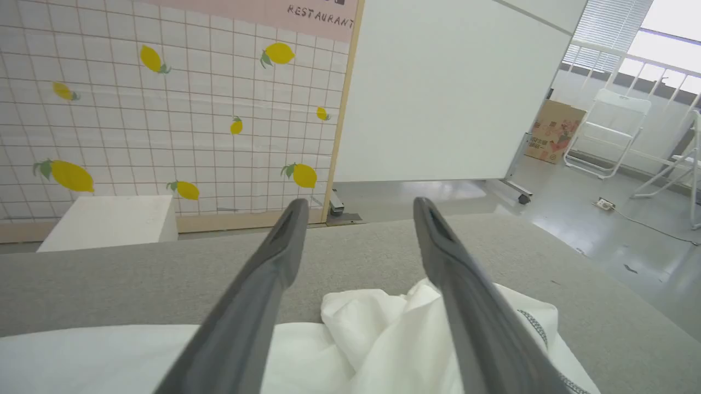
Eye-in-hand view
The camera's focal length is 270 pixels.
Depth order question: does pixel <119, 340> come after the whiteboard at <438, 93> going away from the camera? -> No
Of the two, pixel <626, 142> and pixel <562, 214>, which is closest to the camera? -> pixel <562, 214>
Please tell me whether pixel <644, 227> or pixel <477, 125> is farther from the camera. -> pixel <644, 227>
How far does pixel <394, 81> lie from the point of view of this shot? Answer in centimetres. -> Looks like 103 cm.
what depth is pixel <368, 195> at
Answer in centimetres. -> Close to 129 cm.
